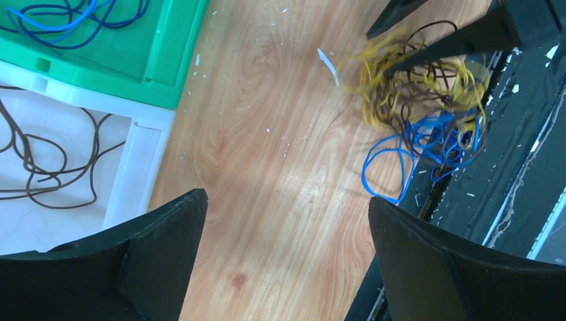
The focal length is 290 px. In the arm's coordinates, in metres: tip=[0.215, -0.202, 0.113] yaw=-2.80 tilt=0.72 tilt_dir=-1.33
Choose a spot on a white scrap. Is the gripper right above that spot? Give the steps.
White scrap: pixel (321, 53)
Spot straight below the gripper: (277, 166)
Offset right in the image ≈ 0.035 m
Offset up in the image ≈ 0.095 m
Image right, in the arm's axes = (cos(yaw), sin(yaw)) = (cos(-2.80), sin(-2.80)) = (-0.942, -0.335)
Image up, in the arm's axes = (-sin(yaw), cos(yaw)) = (0.335, -0.942)
Move = offset right × image right + offset up × image up = 0.035 × (-0.942, -0.335) + 0.095 × (0.335, -0.942) = (-0.001, -0.101) m
Goal = tip + move = (0.215, -0.202) + (-0.001, -0.101) = (0.214, -0.303) m
Distance to move = √((-0.001)² + (-0.101)²) = 0.101 m
Lined up (within 0.02 m)? 0.101 ≥ 0.02, so no
